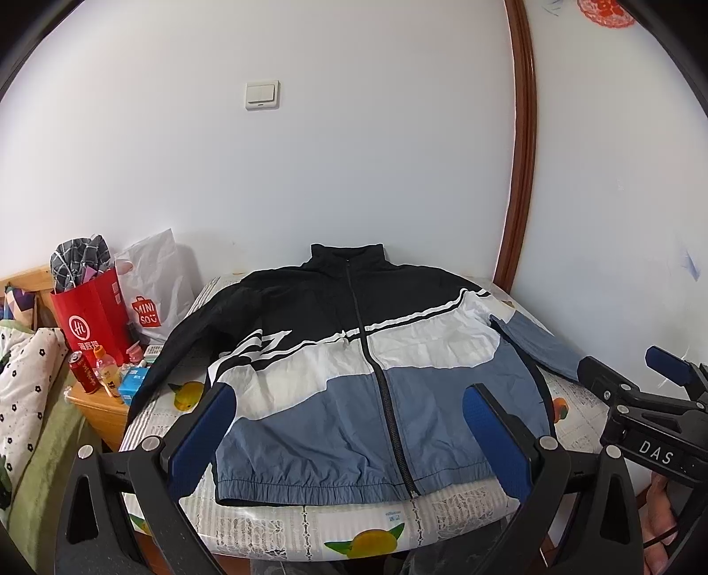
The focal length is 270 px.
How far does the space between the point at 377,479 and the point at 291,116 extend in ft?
2.54

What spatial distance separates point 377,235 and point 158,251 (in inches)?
24.33

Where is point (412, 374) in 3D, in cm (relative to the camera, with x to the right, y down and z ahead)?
(9.3, 10.1, 38.2)

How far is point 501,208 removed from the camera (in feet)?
2.53

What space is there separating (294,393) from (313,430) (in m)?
0.07

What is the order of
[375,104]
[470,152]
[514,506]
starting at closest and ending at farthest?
[514,506]
[375,104]
[470,152]

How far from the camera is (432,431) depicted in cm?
30.9

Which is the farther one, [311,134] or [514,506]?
[311,134]

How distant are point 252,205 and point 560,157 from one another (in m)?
0.90

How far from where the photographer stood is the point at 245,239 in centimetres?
70.6

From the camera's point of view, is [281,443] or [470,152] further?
[470,152]

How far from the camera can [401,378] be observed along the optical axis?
374mm

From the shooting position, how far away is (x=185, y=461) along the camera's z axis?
6.2 cm

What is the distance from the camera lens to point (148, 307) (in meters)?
0.60

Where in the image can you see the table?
(283, 526)

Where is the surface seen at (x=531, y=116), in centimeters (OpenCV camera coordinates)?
(58.2, -60.4, 56.0)

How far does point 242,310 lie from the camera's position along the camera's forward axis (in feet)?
1.61

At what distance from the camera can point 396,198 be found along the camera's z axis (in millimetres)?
719
